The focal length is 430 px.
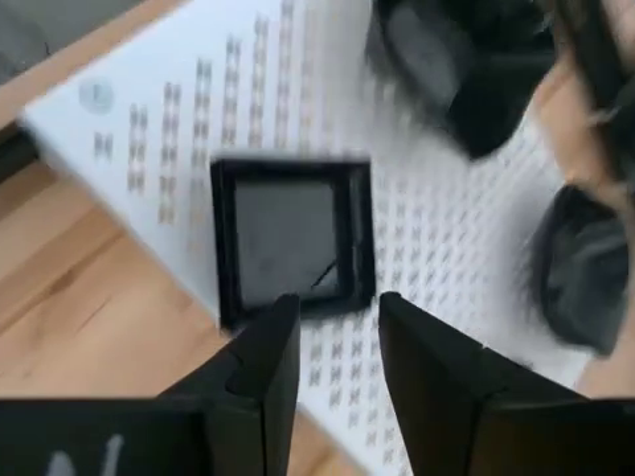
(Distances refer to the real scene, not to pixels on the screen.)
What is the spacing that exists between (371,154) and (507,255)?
11.4 centimetres

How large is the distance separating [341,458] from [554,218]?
0.844 feet

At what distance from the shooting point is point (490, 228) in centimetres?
24.6

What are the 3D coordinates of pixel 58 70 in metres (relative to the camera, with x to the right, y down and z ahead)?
(-0.153, -0.099, 0.248)

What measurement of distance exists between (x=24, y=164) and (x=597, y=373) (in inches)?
26.08

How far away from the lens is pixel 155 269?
11.12 inches

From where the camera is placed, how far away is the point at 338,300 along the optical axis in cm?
17.0

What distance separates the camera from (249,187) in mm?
151

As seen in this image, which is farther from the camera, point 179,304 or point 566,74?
point 566,74

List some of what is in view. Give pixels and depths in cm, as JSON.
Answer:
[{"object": "small square black plate", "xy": [290, 238], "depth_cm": 16.0}]

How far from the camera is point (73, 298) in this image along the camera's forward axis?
258 millimetres

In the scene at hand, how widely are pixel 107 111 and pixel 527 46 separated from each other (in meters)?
0.189

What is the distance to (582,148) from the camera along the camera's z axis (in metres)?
0.534

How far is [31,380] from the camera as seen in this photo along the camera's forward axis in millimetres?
247

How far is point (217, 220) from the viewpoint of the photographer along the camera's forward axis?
5.81 inches

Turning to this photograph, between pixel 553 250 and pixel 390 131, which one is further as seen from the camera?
pixel 553 250

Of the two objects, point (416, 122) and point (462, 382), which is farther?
point (416, 122)

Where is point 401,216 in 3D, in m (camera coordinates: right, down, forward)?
(0.041, -0.011, 0.210)
